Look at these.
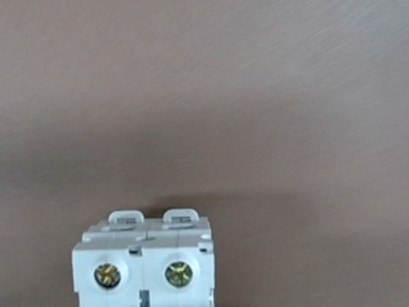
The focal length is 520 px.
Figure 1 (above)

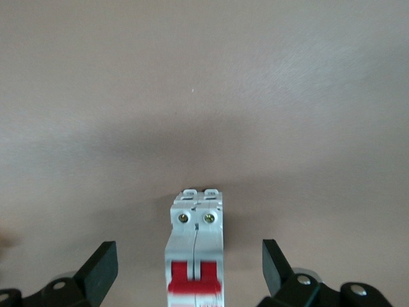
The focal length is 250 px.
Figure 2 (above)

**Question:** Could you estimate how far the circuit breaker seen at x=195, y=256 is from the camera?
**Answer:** 155 mm, roughly.

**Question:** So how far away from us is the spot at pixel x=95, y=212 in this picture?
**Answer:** Maybe 225 mm.

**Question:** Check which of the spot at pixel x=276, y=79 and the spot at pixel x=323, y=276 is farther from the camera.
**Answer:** The spot at pixel x=323, y=276.

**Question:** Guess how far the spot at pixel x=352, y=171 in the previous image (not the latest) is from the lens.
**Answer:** About 177 mm.

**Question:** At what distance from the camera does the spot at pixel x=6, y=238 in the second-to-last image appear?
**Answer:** Roughly 187 mm.

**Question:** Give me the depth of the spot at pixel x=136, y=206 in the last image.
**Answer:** The spot at pixel x=136, y=206 in the last image sits about 221 mm away.

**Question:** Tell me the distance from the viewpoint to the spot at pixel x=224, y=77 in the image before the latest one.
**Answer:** Maybe 175 mm.

